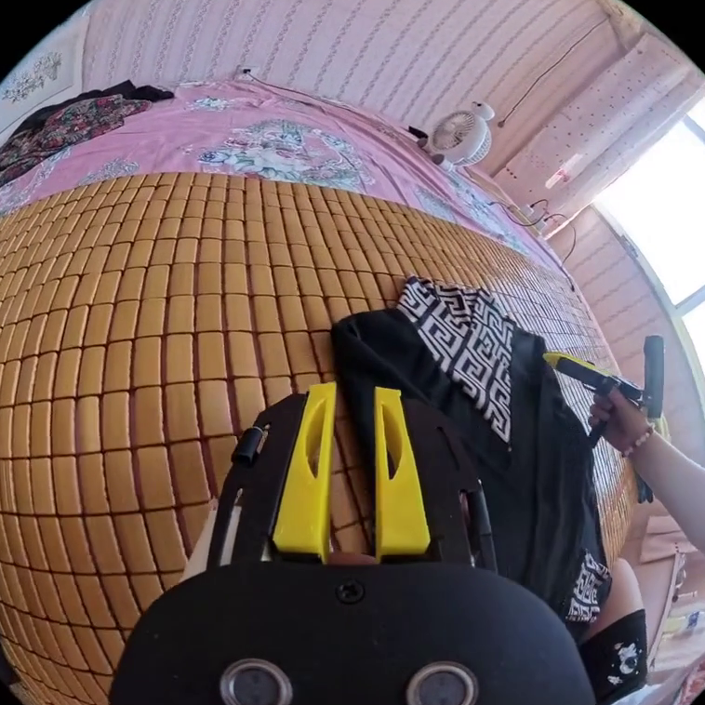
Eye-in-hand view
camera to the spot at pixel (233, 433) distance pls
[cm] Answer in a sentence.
It's about 15.5 centimeters away.
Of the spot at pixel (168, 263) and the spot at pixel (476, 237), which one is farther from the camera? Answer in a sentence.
The spot at pixel (476, 237) is the farther one.
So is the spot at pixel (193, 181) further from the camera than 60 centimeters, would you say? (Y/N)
N
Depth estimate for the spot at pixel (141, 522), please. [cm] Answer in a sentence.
It's 10.3 centimeters away.
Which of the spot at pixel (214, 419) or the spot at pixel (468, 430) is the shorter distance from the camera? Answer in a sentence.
The closer one is the spot at pixel (214, 419).
